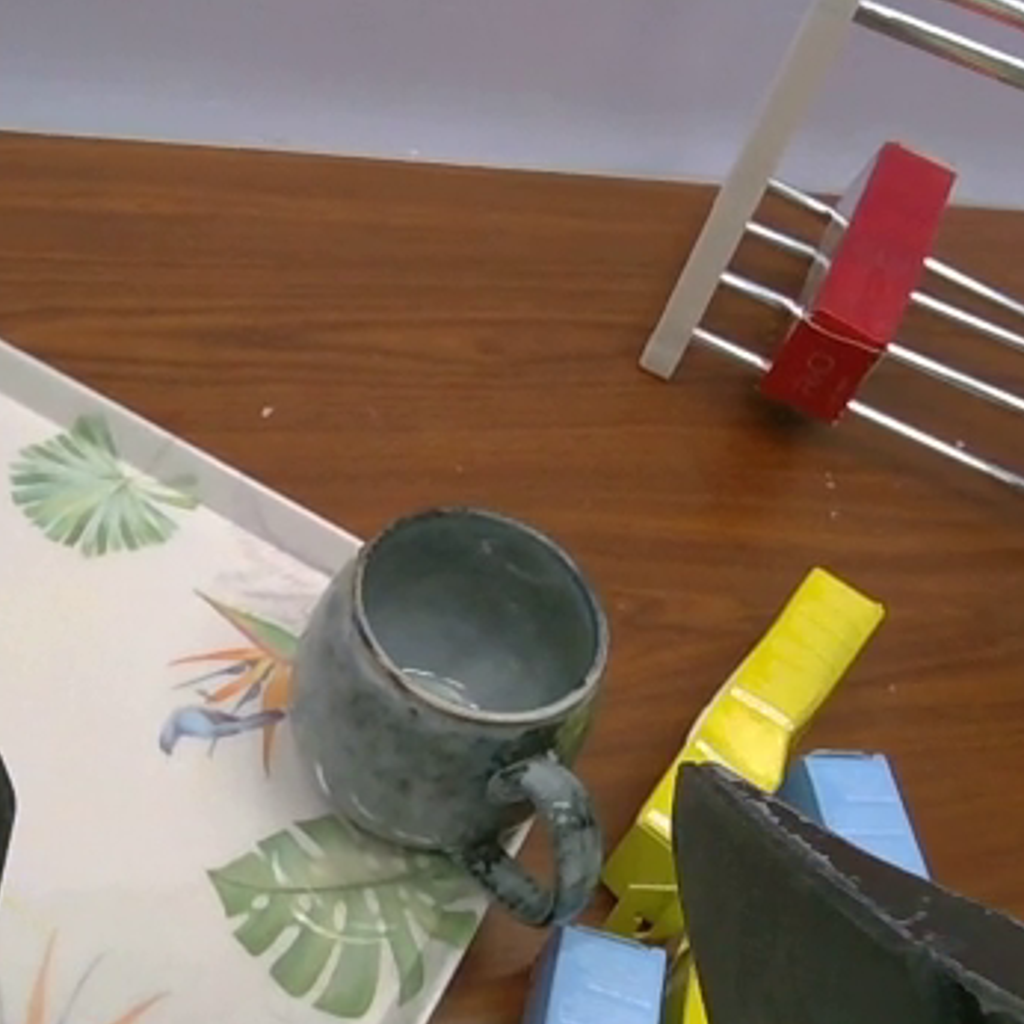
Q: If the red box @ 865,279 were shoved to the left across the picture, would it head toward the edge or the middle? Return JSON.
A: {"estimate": "the middle"}
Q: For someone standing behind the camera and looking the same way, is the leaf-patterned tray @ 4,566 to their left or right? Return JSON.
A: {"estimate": "left"}
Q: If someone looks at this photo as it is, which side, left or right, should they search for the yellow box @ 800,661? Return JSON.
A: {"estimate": "right"}
